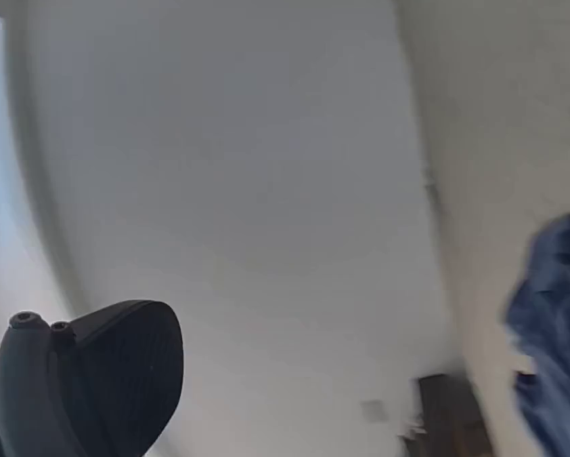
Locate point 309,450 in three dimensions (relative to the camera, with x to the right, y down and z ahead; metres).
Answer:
(0.049, 1.258, 2.016)

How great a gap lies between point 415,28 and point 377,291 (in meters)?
1.090

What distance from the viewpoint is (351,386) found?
1.798m

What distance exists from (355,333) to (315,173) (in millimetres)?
736

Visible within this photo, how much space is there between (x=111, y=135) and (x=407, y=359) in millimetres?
1656

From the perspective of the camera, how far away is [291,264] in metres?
1.633

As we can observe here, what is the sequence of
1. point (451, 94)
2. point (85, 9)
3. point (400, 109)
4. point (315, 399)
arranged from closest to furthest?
point (451, 94), point (400, 109), point (85, 9), point (315, 399)

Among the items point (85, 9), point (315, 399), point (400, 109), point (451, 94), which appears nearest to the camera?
point (451, 94)

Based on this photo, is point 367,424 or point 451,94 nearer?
point 451,94

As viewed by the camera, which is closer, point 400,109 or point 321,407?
point 400,109

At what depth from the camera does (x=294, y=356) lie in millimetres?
1793

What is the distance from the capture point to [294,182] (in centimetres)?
151.5

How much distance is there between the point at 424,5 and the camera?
0.651 meters

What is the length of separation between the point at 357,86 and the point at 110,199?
1.239 metres

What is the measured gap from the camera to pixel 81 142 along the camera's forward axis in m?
1.708

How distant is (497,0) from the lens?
11.62 inches

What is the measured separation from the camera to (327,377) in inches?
70.93

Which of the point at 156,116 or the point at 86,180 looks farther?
the point at 86,180

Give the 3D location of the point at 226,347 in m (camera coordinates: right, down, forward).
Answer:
(-0.299, 0.575, 1.855)

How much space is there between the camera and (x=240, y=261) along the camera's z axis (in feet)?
5.516

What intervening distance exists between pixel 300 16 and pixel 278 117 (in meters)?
0.397

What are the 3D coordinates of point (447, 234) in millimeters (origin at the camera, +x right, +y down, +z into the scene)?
(559, 37, 1280)

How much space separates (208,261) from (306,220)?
485 millimetres
